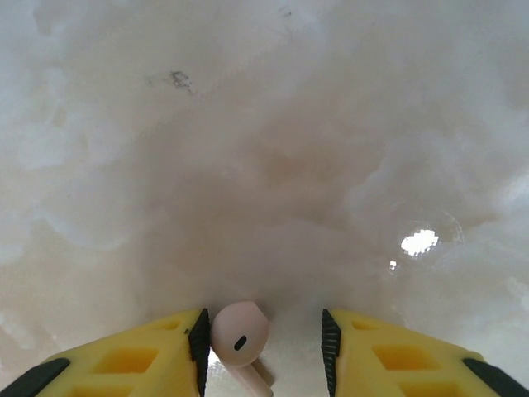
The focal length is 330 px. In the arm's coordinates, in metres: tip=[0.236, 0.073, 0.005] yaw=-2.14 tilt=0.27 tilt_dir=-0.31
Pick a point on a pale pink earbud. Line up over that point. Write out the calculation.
Pale pink earbud: at (241, 327)
Going straight down, the gripper lands at: (266, 324)
Error right in the image ≈ -0.006 m
Error up in the image ≈ 0.003 m
Image right, in the arm's axes = (cos(yaw), sin(yaw)) = (cos(-2.14), sin(-2.14)) = (-0.539, -0.842)
Image up, in the arm's axes = (-sin(yaw), cos(yaw)) = (0.842, -0.539)
Move = error right * image right + error up * image up = -0.006 * (-0.539, -0.842) + 0.003 * (0.842, -0.539) = (0.006, 0.003) m
Goal = tip + move = (0.236, 0.073) + (0.006, 0.003) = (0.242, 0.076) m
Distance to move = sqrt(0.006^2 + 0.003^2) = 0.007 m
Already lined up (within 0.02 m)? 0.007 < 0.02, so yes
